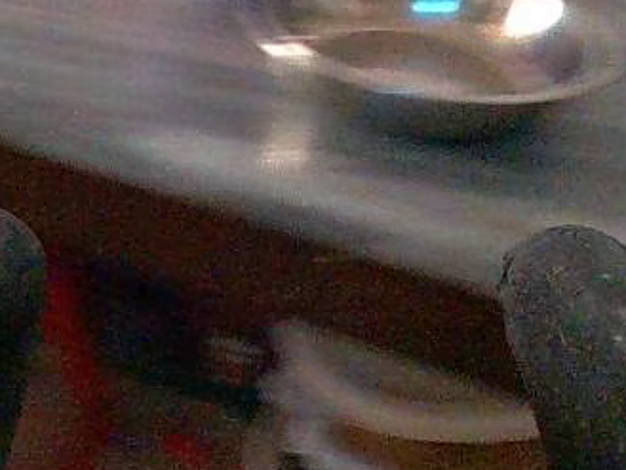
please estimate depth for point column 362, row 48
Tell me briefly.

Looks like 32.0 centimetres.

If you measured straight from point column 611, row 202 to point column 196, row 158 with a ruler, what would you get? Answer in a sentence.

My estimate is 14.1 centimetres.

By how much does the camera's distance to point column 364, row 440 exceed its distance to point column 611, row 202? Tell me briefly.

Just about 43.5 centimetres.

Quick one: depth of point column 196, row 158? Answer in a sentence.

The depth is 26.2 centimetres.

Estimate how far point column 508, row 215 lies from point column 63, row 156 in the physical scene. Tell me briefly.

approx 15.8 centimetres

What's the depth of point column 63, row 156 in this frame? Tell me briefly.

Somewhere near 27.6 centimetres.

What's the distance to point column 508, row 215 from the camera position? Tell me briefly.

25.8 centimetres, roughly.

